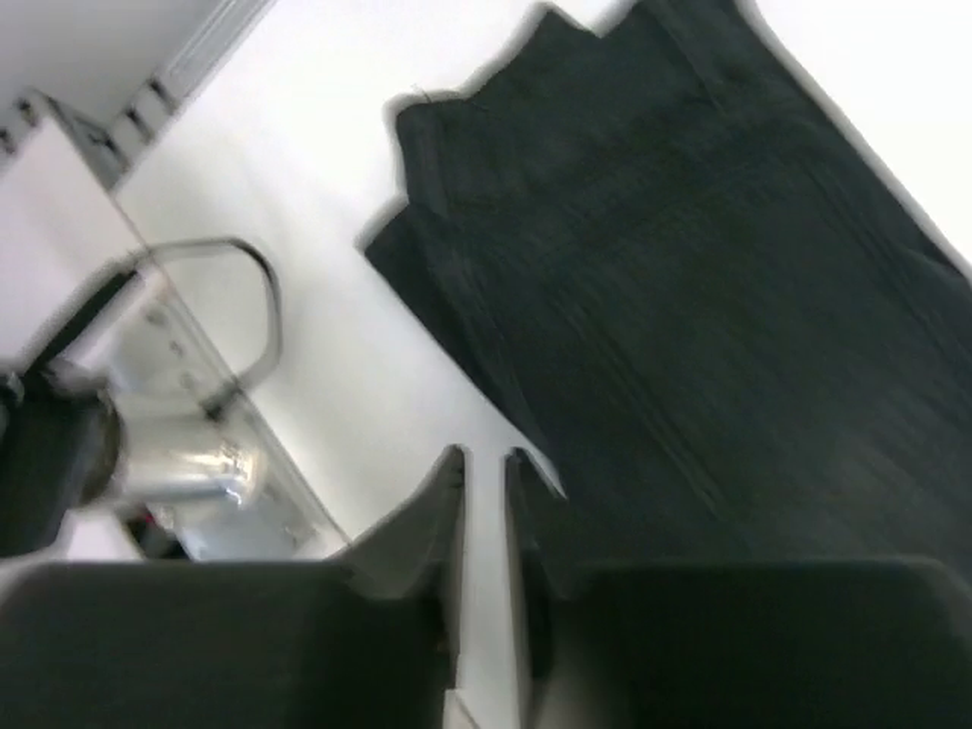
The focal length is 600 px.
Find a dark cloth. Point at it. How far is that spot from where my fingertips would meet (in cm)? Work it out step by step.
Where the fingertips would meet: at (485, 462), depth ≈ 14.9 cm
Dark cloth: at (653, 251), depth ≈ 29.3 cm
Forward = object depth − fingertip depth = 29.3 − 14.9 = 14.4 cm
Right of the fingertips ≈ 8.1 cm
Down from the fingertips ≈ -8.1 cm
Total distance = √(forward² + right² + down²) = √(14.4² + 8.1² + (-8.1)²) = 18.4 cm
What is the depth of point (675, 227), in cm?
29.1
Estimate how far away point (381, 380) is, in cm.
33.6
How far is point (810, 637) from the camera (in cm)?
3.2
